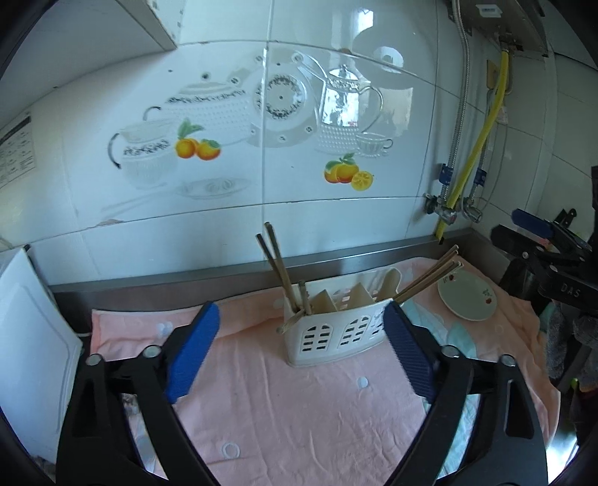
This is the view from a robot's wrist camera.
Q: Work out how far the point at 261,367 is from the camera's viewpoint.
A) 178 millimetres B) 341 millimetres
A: B) 341 millimetres
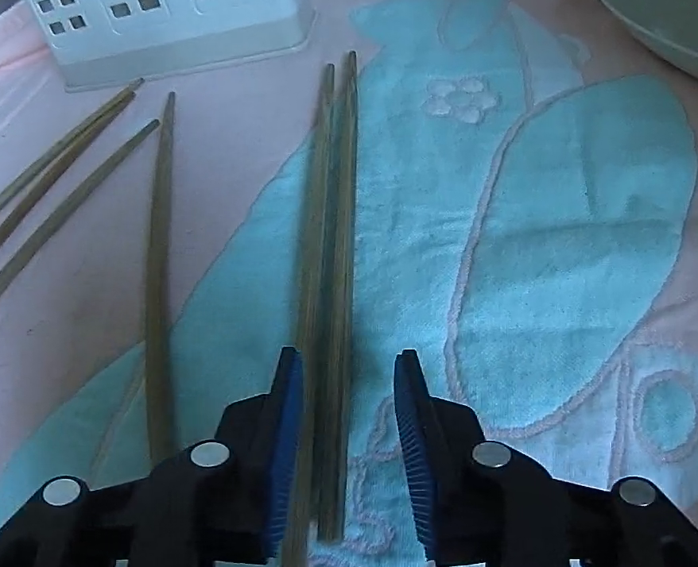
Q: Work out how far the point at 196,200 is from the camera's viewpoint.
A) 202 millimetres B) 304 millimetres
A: A) 202 millimetres
